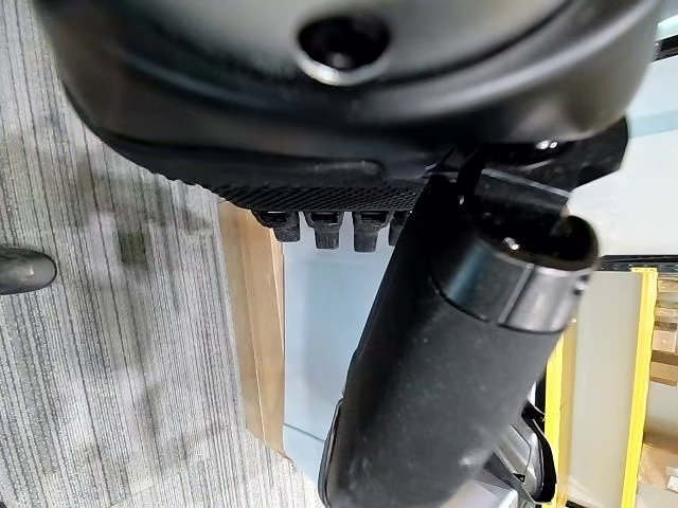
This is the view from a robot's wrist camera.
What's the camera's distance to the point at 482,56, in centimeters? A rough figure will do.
Approximately 4 cm.
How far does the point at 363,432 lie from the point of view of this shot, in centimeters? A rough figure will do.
The point at 363,432 sits about 8 cm away.
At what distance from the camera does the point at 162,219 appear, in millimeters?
Looks like 577 mm.
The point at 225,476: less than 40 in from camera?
yes
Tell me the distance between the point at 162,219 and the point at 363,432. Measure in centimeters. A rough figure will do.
Straight line: 62 cm.
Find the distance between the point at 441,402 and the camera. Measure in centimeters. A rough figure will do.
Close to 7 cm.
